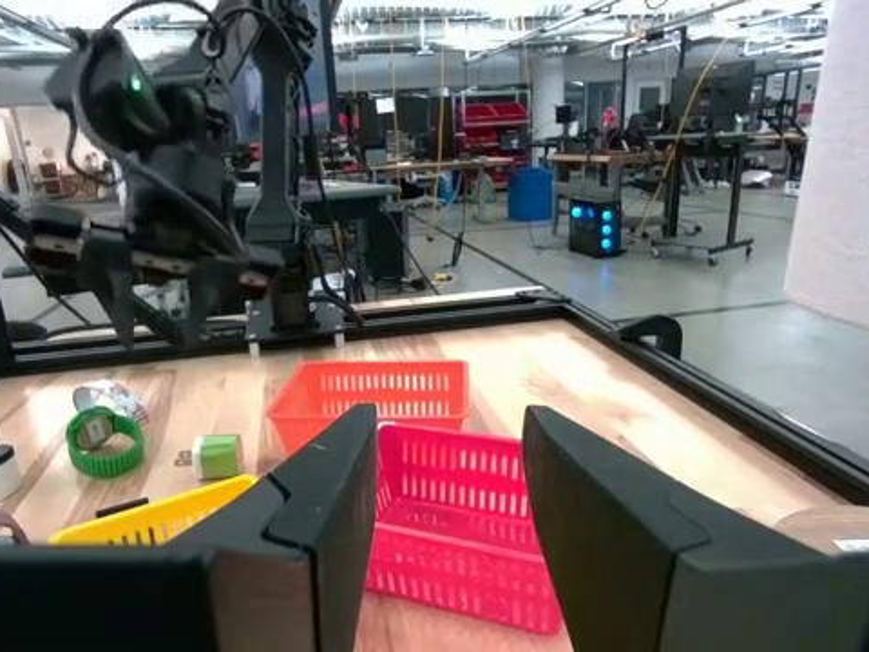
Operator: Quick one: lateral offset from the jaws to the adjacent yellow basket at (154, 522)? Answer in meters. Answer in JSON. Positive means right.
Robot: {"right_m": -0.144}
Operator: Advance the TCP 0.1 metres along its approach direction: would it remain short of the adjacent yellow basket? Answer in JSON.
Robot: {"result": true}
